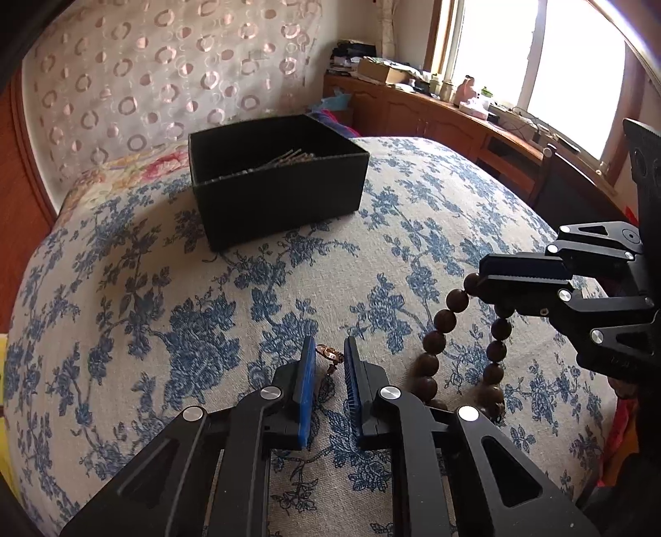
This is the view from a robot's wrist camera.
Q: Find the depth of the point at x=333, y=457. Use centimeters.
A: 9.8 cm.
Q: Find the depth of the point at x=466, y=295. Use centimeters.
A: 12.7 cm.
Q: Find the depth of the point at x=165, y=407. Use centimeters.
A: 10.1 cm.
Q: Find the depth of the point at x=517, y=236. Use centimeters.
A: 23.0 cm.
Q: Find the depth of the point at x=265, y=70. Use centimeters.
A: 140.4 cm.
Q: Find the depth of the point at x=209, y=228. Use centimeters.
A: 15.3 cm.
